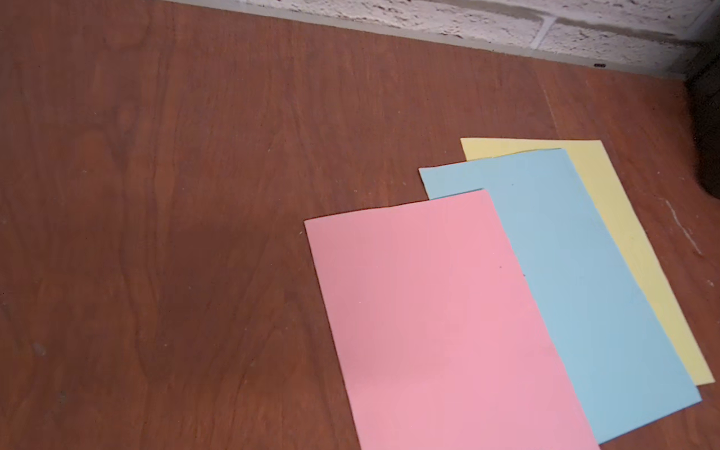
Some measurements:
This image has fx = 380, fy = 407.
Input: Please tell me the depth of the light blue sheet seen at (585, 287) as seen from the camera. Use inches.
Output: Approximately 11.6 in.
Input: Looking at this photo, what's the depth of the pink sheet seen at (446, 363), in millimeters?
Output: Approximately 244 mm.
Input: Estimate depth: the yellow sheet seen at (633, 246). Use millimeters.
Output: Approximately 324 mm.
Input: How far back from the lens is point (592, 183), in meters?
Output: Approximately 0.348 m.
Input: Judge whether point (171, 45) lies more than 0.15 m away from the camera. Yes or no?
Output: Yes.
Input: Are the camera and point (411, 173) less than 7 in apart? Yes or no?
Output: No.
